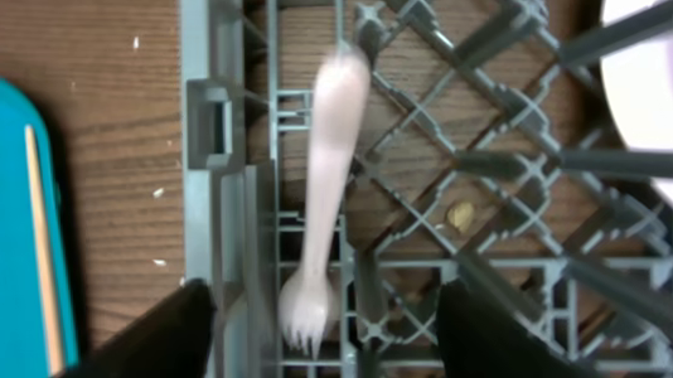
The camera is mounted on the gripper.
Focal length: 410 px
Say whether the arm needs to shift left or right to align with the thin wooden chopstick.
Left.

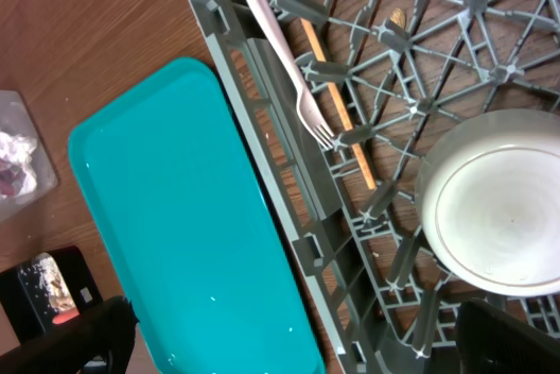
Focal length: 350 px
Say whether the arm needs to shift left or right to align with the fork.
Right.

